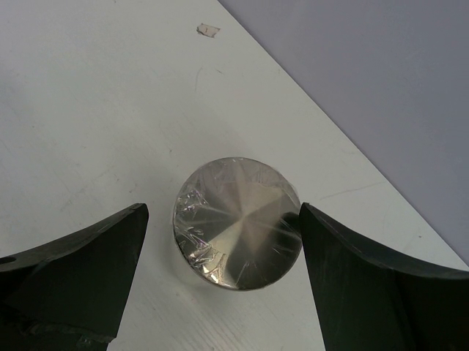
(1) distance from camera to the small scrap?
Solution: roughly 38.8 cm
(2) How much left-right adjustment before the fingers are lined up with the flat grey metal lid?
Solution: 0.8 cm right
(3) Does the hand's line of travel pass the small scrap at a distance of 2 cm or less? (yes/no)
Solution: no
